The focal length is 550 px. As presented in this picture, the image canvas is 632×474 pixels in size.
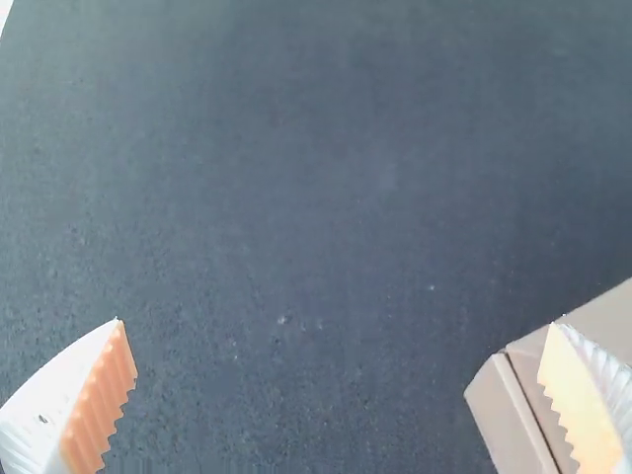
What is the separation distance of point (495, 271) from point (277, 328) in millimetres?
142

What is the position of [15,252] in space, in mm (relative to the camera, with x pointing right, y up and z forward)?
(-263, -4, 366)

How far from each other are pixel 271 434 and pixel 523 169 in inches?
9.80

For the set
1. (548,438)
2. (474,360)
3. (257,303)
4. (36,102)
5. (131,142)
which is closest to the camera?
(548,438)

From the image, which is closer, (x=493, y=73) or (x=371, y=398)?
(x=371, y=398)

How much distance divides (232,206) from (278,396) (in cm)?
13.6

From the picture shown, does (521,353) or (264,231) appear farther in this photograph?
(264,231)

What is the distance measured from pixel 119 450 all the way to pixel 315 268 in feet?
0.58

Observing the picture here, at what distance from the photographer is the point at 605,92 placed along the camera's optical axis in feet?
1.32

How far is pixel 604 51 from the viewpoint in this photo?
0.43m

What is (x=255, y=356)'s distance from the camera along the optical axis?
0.32 metres

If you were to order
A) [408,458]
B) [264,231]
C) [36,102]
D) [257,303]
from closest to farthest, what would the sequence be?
[408,458] < [257,303] < [264,231] < [36,102]

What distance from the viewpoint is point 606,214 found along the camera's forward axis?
35.1 cm

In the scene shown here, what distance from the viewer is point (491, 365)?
23.1 cm

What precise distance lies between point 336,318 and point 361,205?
80 millimetres

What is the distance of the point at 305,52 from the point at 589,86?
0.811 feet

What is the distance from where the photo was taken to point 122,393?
0.12m

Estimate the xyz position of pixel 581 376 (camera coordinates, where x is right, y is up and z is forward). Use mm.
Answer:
(52, -28, 105)

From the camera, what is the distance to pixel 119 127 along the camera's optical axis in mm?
412

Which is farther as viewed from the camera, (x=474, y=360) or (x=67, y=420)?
(x=474, y=360)

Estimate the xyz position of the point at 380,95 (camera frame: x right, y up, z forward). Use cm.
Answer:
(3.1, 11.7, 40.7)

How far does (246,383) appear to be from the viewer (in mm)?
314

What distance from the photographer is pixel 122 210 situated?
0.37m
